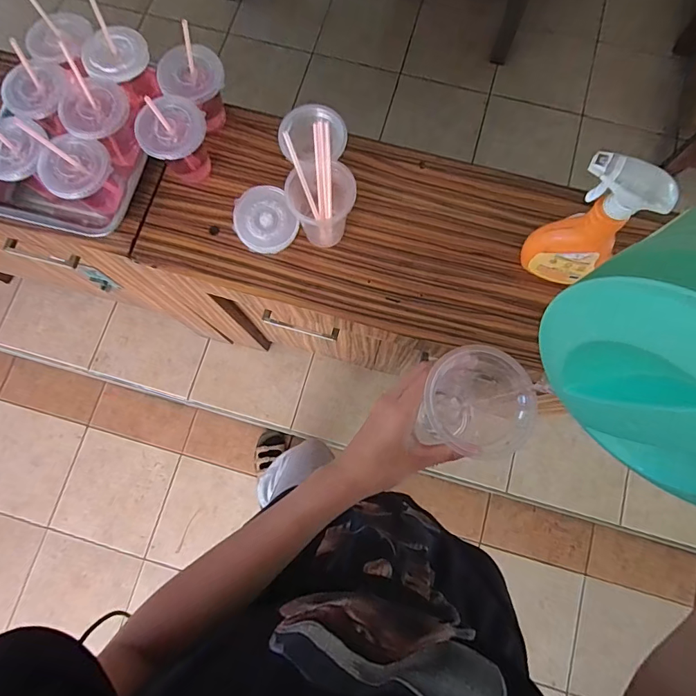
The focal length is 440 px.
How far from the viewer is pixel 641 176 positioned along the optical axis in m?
0.436

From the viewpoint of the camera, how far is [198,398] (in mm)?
1192

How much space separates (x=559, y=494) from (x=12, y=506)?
1.480 m

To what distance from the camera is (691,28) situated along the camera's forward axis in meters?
1.320

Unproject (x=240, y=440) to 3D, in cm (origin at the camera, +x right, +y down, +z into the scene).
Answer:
(-30.8, 26.4, 125.1)

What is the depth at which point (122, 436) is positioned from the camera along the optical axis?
4.129ft

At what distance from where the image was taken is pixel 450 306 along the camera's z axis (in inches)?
25.50

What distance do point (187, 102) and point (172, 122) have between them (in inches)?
1.39

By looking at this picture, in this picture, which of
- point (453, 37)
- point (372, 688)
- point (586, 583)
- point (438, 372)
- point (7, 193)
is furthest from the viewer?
point (453, 37)

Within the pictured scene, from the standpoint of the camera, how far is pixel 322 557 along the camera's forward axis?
40.3 centimetres

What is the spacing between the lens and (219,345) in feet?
3.998

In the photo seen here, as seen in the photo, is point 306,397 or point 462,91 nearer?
point 306,397

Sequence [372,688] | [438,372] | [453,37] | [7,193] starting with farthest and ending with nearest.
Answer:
[453,37], [7,193], [438,372], [372,688]

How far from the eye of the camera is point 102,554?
46.66 inches

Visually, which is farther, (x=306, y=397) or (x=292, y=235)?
(x=306, y=397)

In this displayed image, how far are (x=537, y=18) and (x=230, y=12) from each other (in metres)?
0.969

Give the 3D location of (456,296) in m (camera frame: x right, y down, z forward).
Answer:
(0.161, -0.076, 0.648)

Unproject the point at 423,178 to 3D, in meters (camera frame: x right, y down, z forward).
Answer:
(0.116, -0.262, 0.675)

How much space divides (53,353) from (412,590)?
3.992ft

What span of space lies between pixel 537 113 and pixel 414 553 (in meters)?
1.397

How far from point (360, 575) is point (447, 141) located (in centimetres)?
131.9

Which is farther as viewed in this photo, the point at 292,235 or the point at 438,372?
the point at 292,235

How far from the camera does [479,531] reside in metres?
1.214
